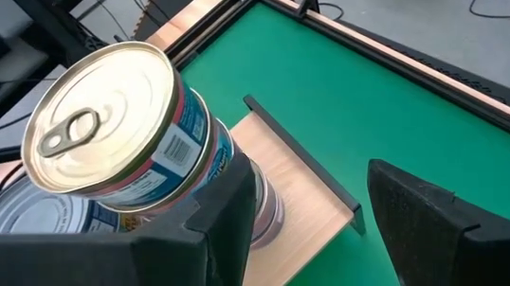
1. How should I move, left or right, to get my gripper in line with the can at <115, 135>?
left
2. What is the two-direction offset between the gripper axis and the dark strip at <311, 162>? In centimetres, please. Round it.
right 2 cm, then down 11 cm
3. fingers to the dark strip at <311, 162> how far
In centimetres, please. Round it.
about 24 cm
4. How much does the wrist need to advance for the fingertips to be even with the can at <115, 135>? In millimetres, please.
about 39 mm
